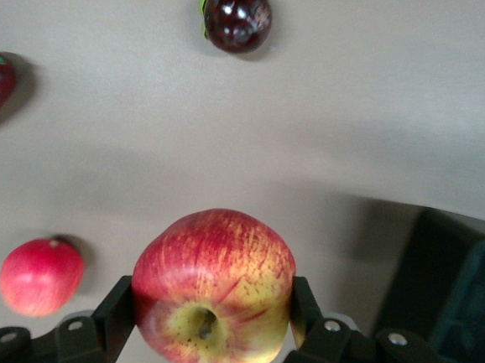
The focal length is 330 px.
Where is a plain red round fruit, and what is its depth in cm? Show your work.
Pixel: (40, 276)
Endpoints: (14, 249), (67, 302)
Apparent size = √((67 - 14)² + (302 - 249)²) = 75 px
True size ≈ 7.7 cm
Distance from the camera = focal length · true size / apparent size = 330 · 7.7 / 75 = 33.9 cm
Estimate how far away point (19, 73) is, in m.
0.339
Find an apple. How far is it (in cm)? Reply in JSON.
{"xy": [214, 289], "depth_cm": 12.1}
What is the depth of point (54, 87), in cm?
33.8
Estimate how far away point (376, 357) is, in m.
0.102
